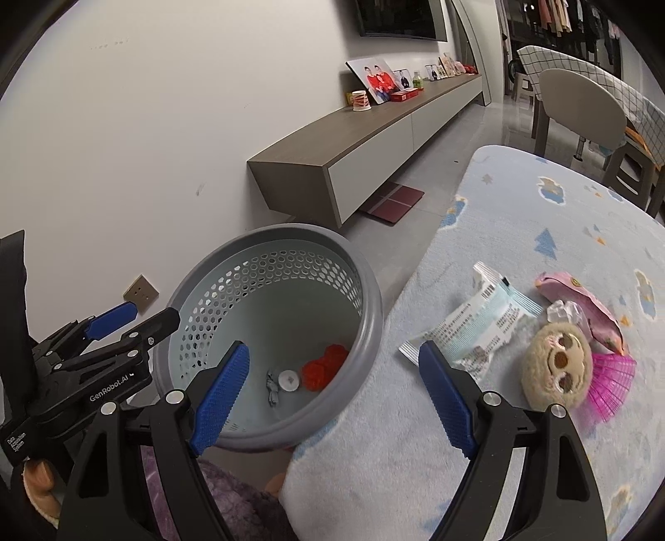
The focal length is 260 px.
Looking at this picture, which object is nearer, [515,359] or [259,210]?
[515,359]

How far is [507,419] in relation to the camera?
0.189ft

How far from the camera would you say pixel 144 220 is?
531mm

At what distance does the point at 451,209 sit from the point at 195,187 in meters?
0.662

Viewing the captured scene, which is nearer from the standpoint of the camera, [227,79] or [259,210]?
[227,79]

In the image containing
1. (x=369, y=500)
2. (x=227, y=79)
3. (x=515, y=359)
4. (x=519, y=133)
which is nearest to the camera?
(x=369, y=500)

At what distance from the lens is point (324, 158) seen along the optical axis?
1.930 ft

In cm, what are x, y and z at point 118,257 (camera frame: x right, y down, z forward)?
(-57.3, -7.0, 50.0)

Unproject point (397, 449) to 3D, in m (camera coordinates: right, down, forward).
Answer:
(0.047, 0.121, 0.156)

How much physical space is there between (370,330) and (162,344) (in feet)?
0.784

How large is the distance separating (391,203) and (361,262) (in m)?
0.859

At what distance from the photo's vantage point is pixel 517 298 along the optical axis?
0.176 m

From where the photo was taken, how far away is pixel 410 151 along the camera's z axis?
2.964ft

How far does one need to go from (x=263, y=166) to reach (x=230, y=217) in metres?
0.196

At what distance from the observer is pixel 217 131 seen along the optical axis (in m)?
0.591

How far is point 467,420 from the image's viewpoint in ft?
0.210

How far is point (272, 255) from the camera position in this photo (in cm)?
34.5

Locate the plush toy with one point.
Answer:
(557, 366)
